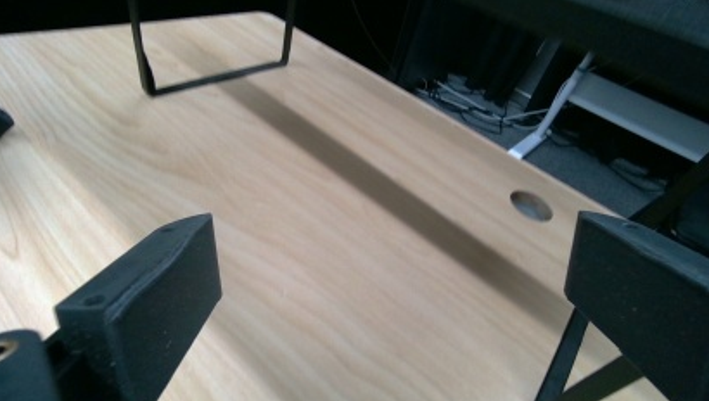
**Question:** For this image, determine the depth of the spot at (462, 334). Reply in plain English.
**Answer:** Roughly 25.0 cm from the viewpoint.

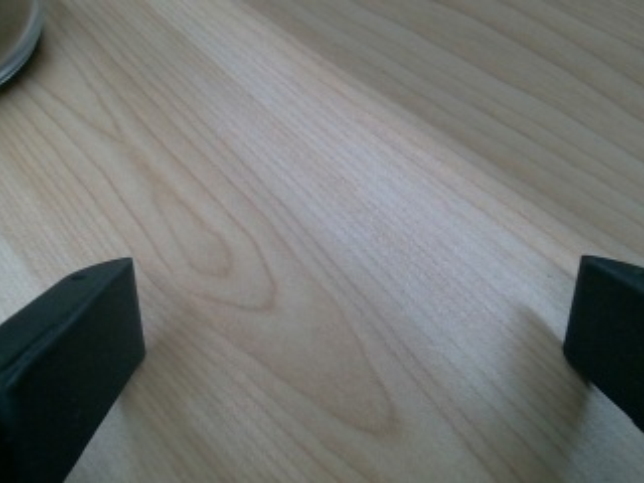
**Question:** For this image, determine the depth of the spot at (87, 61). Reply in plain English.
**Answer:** Roughly 15.4 cm from the viewpoint.

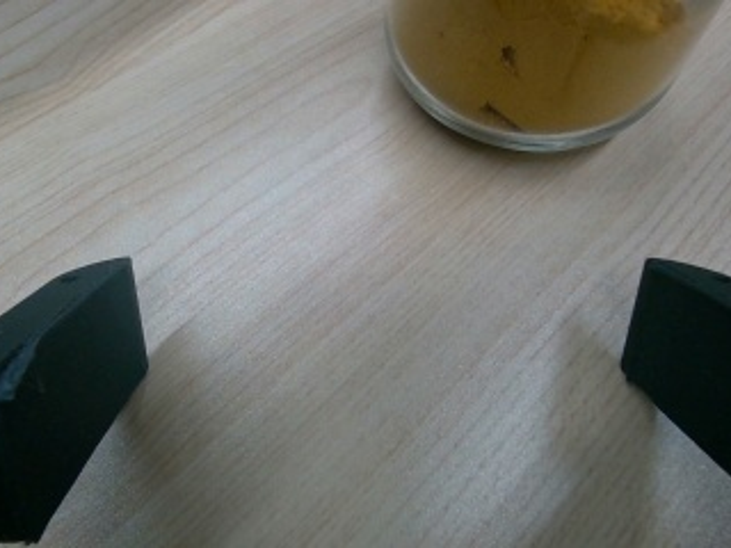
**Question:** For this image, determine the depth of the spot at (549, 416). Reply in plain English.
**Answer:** Roughly 11.3 cm from the viewpoint.

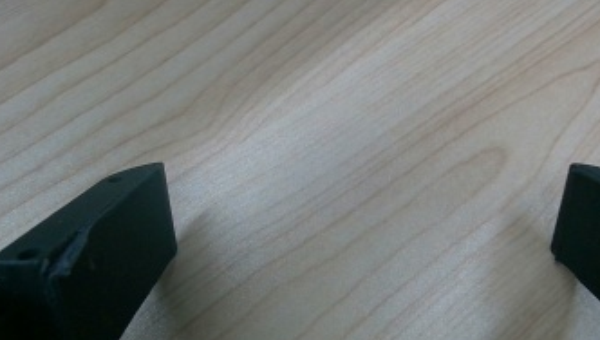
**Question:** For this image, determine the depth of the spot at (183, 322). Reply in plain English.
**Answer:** Roughly 11.3 cm from the viewpoint.

